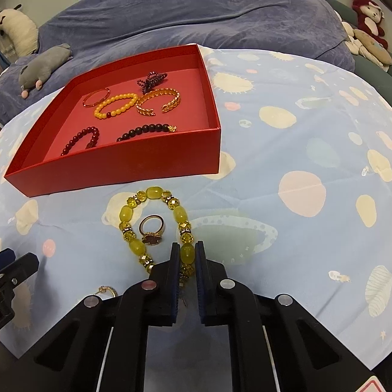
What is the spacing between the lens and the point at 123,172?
0.15 m

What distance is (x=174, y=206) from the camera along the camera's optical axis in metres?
0.15

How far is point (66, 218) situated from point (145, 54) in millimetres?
281

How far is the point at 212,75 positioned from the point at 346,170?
23.0 centimetres

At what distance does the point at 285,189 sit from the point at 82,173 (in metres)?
0.18

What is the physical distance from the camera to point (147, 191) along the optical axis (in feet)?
0.50

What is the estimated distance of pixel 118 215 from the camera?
0.15 metres

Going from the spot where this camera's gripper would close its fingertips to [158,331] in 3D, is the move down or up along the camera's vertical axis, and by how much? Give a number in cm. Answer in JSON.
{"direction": "down", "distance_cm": 5.1}

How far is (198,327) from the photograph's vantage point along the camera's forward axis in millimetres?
101

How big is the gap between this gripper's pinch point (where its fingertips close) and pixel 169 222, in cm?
2.9

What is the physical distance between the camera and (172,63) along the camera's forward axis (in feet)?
0.86

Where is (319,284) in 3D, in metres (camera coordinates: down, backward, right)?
(0.064, -0.104, 0.091)

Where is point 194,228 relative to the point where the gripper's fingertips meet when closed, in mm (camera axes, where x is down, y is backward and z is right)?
(-17, -9, 3)

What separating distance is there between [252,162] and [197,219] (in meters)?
0.07

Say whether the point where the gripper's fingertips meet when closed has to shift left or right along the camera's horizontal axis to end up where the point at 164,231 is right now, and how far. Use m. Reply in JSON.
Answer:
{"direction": "left", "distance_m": 0.019}

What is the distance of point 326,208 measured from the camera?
0.436 feet

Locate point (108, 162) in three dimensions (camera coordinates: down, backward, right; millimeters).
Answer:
(-27, -135, -69)

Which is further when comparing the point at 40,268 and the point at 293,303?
the point at 40,268

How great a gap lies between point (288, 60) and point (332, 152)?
0.30 meters

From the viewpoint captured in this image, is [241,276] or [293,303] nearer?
[293,303]

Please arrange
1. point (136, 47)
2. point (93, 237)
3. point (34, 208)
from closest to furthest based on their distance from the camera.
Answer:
1. point (93, 237)
2. point (34, 208)
3. point (136, 47)

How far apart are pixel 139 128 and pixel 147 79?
0.384 feet

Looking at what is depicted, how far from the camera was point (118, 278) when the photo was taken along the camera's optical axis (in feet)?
0.40

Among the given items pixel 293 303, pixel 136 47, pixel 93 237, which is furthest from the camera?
pixel 136 47

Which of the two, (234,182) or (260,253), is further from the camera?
(234,182)

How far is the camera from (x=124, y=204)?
152mm

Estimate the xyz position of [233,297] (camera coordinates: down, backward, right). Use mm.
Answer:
(42, -69, 16)
